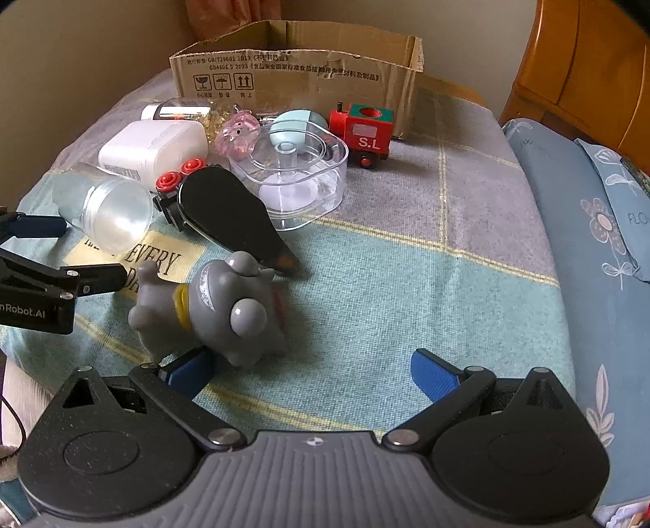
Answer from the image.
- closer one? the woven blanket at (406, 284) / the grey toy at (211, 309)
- the grey toy
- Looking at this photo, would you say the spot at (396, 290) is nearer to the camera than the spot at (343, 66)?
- yes
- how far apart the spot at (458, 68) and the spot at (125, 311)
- roughly 1015 mm
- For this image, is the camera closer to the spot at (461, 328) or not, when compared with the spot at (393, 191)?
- yes
